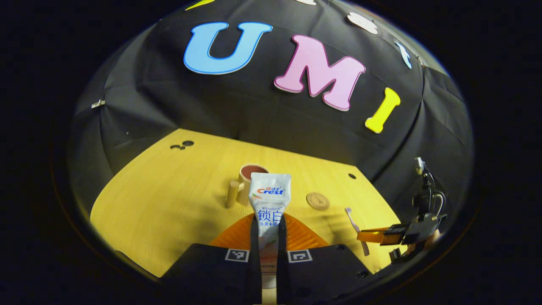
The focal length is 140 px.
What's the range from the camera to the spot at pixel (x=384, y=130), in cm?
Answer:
55.3 centimetres
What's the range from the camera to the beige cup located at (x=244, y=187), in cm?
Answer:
29.5 centimetres
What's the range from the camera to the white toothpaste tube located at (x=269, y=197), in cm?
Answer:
13.2 centimetres
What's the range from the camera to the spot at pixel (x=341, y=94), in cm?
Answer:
45.6 centimetres
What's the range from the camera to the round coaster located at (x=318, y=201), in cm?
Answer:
40.8 centimetres
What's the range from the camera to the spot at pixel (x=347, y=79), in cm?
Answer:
40.8 centimetres
